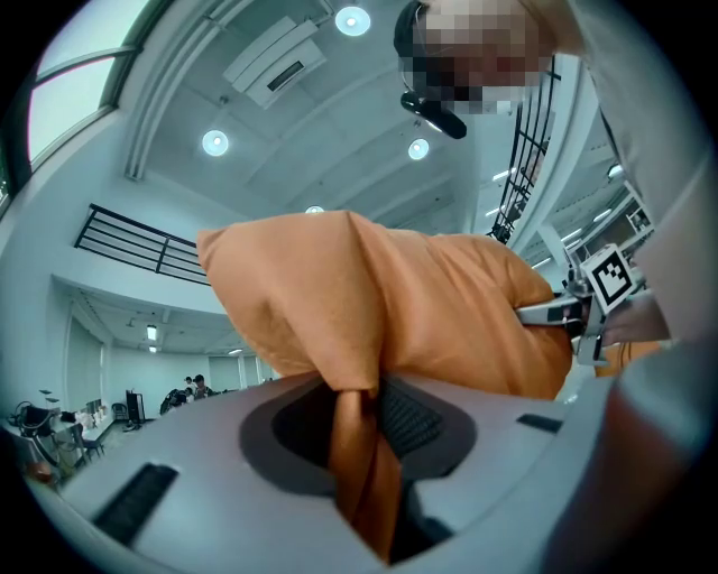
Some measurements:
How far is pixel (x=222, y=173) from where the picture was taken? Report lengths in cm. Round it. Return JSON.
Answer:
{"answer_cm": 328}
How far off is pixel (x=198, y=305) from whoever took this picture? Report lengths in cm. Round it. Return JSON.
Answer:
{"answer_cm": 221}
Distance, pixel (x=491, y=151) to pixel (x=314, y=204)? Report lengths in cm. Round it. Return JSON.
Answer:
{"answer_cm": 627}
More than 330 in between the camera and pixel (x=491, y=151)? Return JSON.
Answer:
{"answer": false}
